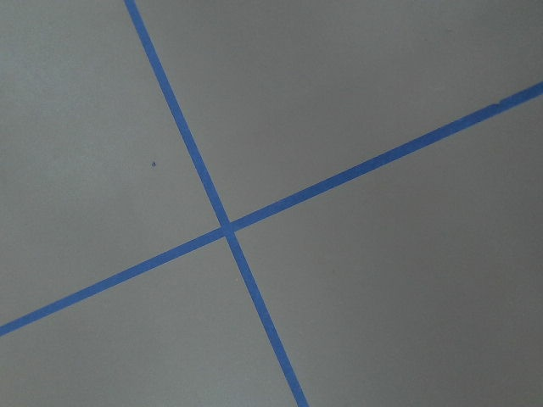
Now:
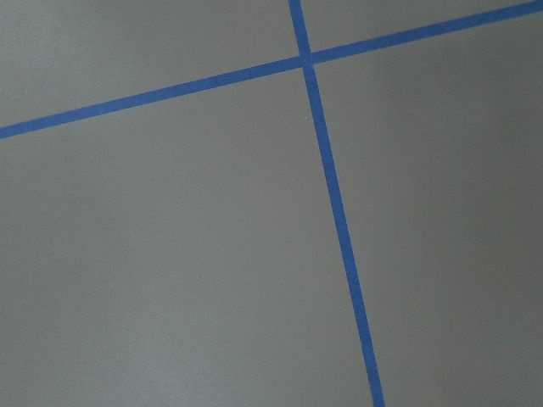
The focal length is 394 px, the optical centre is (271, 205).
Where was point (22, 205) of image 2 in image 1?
[24, 387]
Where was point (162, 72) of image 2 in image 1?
[112, 260]
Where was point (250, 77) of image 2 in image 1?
[184, 252]
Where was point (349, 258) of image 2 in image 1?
[300, 399]
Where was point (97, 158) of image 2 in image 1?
[74, 340]
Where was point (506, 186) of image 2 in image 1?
[431, 313]
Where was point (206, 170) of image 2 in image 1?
[163, 337]
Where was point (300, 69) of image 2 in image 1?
[224, 239]
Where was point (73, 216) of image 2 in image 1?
[64, 391]
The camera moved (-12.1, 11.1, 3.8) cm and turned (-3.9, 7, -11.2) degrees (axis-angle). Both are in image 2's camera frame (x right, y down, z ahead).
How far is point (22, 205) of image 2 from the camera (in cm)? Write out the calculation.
Same point in image 1: (24, 387)
Lens distortion: small
Without the rotation = (24, 387) rotated by (3.9, -7, 11.2) degrees = (-73, 312)
Disparity in y = 312 - 205 = 107 px
Pixels from centre = 312 - 205 = 107 px
Depth = (focal length * move down - pixels from centre * move ahead) / disparity = (394 * 11.1 - 107 * 3.8) / 107 = (4373.4 - 406.6) / 107 = 3966.8 / 107 = 37.1 cm
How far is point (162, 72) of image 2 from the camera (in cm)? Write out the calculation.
Same point in image 1: (112, 260)
Lens distortion: small
Without the rotation = (112, 260) rotated by (3.9, -7, 11.2) degrees = (48, 197)
Disparity in y = 197 - 72 = 125 px
Pixels from centre = 197 - 205 = -8 px
Depth = (focal length * move down - pixels from centre * move ahead) / disparity = (394 * 11.1 - (-8) * 3.8) / 125 = (4373.4 - (-30.4)) / 125 = 4403.8 / 125 = 35.2 cm
